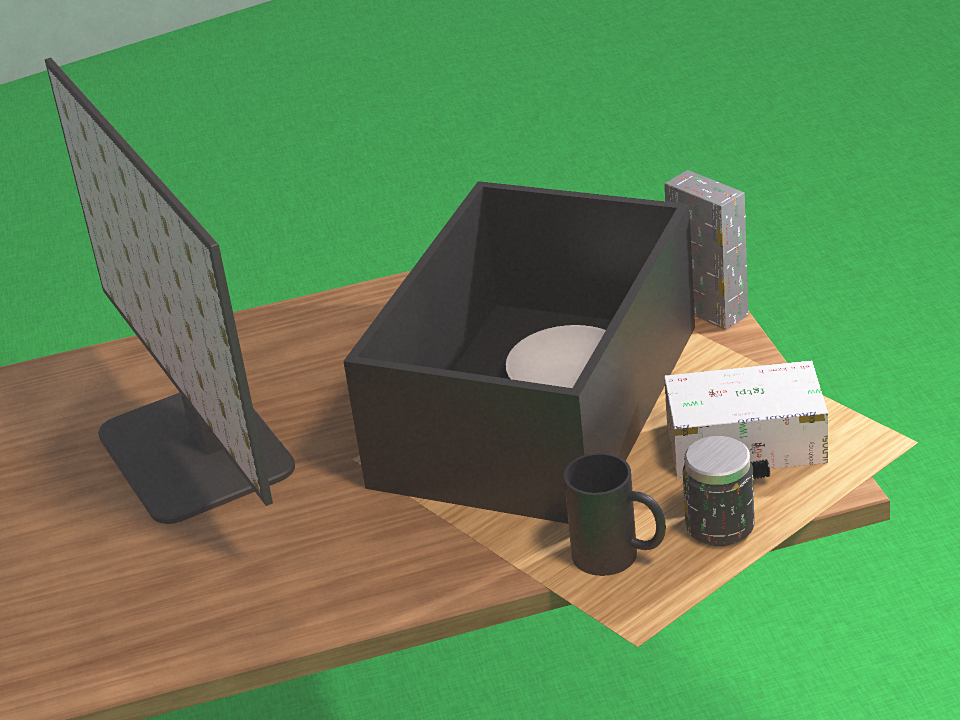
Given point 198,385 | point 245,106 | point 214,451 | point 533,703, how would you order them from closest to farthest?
point 198,385 < point 214,451 < point 533,703 < point 245,106

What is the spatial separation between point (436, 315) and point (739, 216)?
1.200 ft

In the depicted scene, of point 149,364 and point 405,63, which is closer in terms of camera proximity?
point 149,364

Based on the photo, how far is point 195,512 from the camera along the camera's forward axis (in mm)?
2109

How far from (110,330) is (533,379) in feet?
5.63

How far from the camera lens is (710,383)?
6.891ft

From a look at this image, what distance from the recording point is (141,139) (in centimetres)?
441.9

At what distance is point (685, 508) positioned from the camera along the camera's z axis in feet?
6.51

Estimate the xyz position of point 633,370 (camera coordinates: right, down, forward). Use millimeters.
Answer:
(165, 11, 2095)

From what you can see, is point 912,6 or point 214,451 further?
point 912,6

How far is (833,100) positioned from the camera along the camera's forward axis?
4.23 m

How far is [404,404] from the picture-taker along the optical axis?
2.03 m

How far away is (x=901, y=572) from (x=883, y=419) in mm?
389

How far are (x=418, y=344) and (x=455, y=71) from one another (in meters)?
2.45

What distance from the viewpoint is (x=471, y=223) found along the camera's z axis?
2276 mm

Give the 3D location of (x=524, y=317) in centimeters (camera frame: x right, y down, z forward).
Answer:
(5.4, -5.1, 235.9)

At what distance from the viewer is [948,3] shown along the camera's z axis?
179.77 inches
